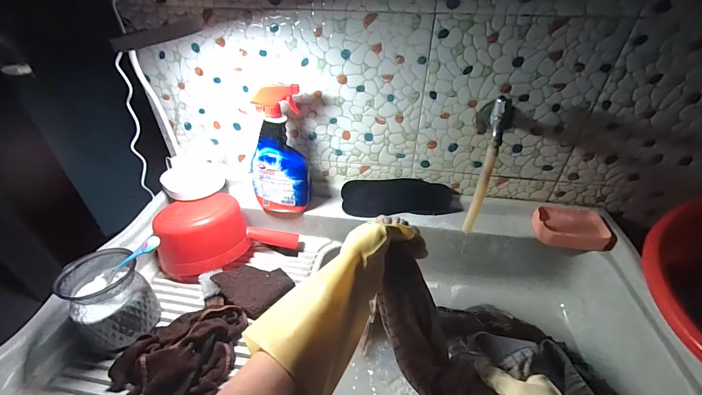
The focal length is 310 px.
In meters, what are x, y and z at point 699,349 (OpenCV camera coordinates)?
(0.472, 0.205, 0.420)

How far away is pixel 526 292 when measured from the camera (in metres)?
0.685

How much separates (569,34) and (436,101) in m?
0.223

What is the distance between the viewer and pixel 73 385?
1.435 feet

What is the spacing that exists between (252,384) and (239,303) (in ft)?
0.959

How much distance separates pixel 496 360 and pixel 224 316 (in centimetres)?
40.6

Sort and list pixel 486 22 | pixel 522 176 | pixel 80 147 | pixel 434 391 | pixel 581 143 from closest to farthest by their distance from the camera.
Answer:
pixel 434 391
pixel 486 22
pixel 581 143
pixel 522 176
pixel 80 147

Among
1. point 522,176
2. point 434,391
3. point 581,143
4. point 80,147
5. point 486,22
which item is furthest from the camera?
point 80,147

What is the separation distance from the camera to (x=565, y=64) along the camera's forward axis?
51.6 cm

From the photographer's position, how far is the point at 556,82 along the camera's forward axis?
1.753 feet

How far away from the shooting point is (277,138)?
24.25 inches

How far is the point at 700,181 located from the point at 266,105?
83.9cm

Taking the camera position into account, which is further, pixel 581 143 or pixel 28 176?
pixel 28 176

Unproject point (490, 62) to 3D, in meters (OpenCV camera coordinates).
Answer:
(0.240, -0.232, 0.533)

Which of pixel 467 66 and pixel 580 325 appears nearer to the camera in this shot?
pixel 467 66

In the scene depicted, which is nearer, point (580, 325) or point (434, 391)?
point (434, 391)

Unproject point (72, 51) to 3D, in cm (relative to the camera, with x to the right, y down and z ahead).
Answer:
(-116.0, -61.0, 129.3)

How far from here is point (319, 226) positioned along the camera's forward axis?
710 mm

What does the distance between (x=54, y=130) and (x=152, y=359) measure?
1.070 meters

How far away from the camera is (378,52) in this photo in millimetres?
555

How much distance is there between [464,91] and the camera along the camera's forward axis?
57.0 cm

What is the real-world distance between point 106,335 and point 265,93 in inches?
17.93

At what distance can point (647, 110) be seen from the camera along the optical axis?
1.760 ft
